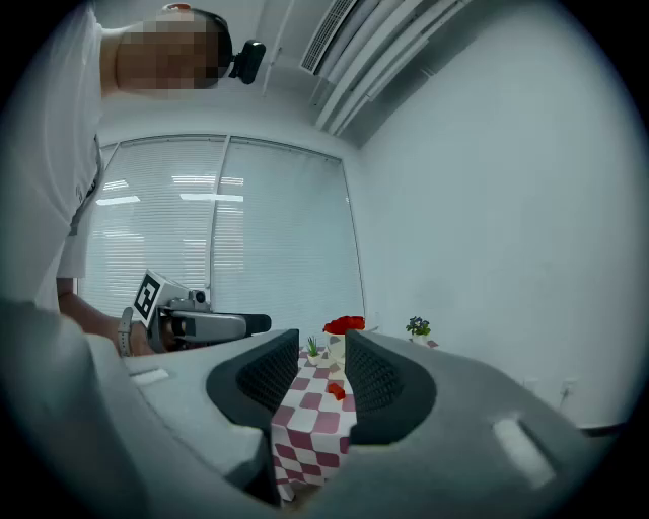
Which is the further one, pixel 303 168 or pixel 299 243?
pixel 303 168

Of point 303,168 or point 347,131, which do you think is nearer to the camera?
point 303,168

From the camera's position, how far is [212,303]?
756 millimetres

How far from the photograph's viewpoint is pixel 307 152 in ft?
4.14

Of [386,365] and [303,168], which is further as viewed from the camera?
[303,168]

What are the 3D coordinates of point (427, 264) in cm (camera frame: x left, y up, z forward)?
(-74.3, -4.7, 95.9)

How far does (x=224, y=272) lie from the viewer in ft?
2.70

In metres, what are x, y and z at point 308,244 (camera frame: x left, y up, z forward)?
(0.098, 0.091, 1.098)

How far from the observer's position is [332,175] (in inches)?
52.46

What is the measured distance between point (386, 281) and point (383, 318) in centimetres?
32.9

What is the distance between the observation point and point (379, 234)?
4.478ft

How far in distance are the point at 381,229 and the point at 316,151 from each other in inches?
37.48

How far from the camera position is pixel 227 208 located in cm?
88.9

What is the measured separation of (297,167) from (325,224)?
55.3 cm

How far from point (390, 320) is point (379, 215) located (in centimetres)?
96.0

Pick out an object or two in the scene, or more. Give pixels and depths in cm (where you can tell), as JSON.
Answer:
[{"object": "red block", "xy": [336, 392], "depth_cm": 40.6}, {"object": "container", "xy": [343, 329]}]

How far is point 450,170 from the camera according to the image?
71.6 cm

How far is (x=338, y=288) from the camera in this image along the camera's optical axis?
1.14 m
